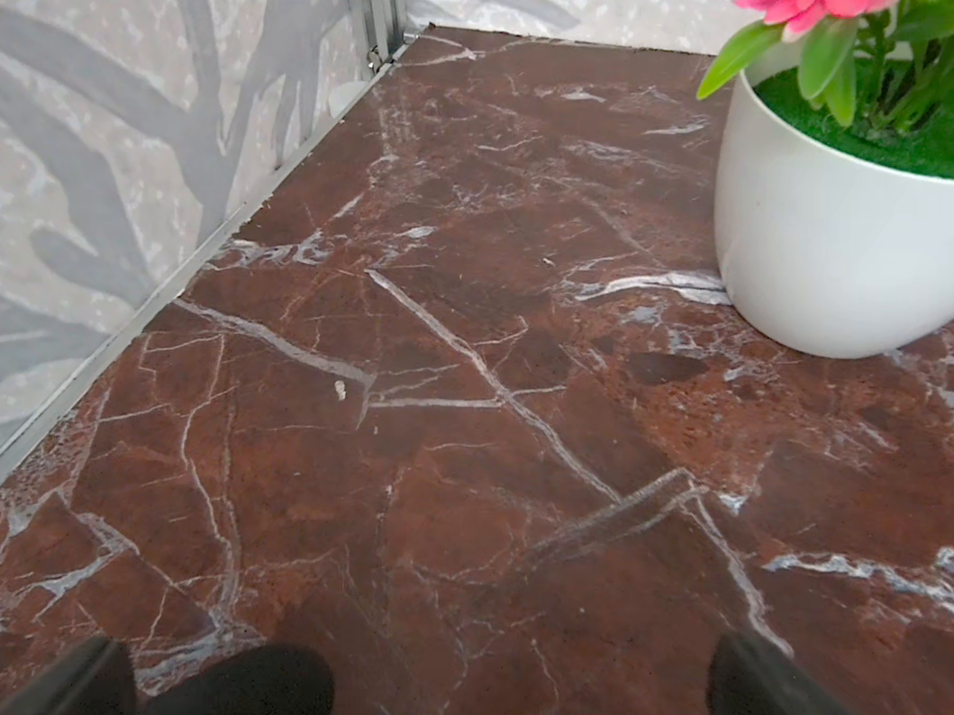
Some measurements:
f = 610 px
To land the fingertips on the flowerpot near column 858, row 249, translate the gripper 0.125 m to the right, 0.028 m up and 0.100 m forward.
